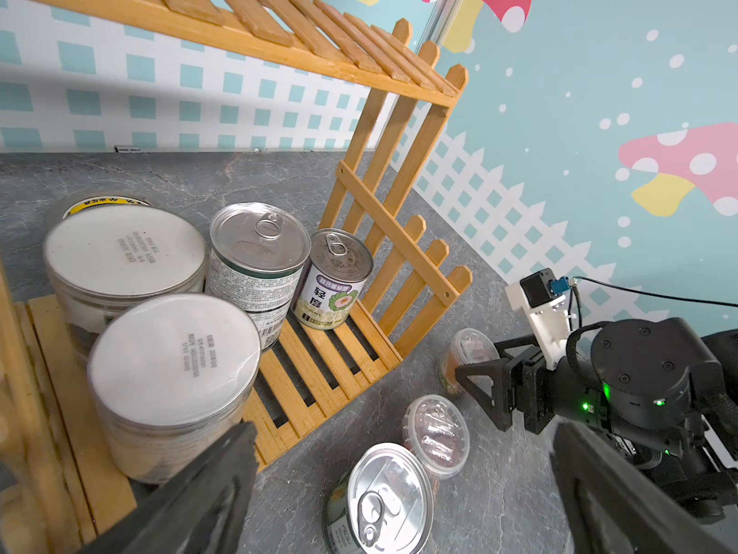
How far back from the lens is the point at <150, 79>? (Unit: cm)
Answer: 44.8 centimeters
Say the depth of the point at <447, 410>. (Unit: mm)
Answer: 327 millimeters
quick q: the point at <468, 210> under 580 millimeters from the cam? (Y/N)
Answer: N
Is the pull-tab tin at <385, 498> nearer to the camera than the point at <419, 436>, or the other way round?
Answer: the pull-tab tin at <385, 498>
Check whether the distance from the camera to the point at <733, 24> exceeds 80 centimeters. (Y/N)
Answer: N
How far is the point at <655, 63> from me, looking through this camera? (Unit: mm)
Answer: 460 millimeters
